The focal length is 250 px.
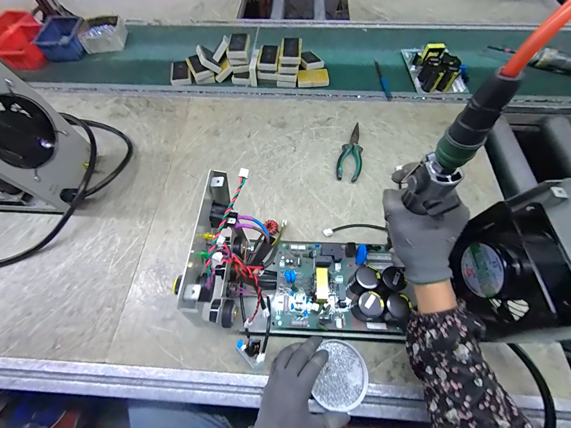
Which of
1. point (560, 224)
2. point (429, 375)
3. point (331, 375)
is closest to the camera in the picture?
point (560, 224)

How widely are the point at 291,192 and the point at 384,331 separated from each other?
29.9 centimetres

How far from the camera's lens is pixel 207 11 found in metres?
0.831

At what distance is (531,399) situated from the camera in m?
0.352

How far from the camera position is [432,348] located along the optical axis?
0.277m

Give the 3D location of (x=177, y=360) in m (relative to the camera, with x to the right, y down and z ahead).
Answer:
(-0.167, 0.226, 0.379)

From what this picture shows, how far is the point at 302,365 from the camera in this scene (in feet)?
1.121

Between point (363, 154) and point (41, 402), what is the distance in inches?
44.30

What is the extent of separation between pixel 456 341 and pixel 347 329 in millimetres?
144

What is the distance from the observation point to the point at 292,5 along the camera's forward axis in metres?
2.088

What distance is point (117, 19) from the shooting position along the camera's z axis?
0.724 meters

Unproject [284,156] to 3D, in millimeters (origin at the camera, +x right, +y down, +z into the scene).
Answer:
(-2, -129, 558)

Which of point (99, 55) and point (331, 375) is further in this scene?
point (99, 55)

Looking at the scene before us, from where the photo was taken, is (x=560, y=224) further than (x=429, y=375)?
No

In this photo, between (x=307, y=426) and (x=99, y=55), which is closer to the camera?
(x=307, y=426)

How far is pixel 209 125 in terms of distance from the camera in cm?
60.2

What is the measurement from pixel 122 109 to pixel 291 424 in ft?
2.456

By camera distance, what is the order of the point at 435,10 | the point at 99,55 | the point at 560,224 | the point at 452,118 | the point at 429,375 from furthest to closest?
1. the point at 435,10
2. the point at 99,55
3. the point at 452,118
4. the point at 429,375
5. the point at 560,224

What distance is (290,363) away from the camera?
0.344 m

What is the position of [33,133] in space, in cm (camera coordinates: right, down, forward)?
(-43.6, -14.0, 42.7)

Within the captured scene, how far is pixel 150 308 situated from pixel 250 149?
0.375m

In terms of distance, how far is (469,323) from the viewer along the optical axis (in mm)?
263

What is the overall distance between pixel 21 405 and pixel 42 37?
3.432ft
